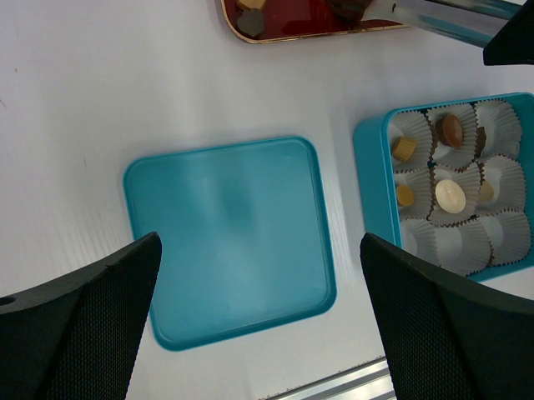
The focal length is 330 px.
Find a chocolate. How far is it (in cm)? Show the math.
Position in the image: (449, 128)
Endpoints: (450, 114), (450, 146)
Size in the image = 146 - 114 = 32 px
Actual size ≈ 3.4 cm
Distance from the camera = focal length · actual size / size in the image = 330 · 3.4 / 32 = 35.1 cm
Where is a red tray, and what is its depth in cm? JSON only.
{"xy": [292, 20], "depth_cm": 31.8}
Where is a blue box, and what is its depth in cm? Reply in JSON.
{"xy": [371, 143], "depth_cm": 31.2}
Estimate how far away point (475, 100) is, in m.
0.317
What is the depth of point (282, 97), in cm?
32.5
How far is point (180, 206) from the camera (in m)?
0.307
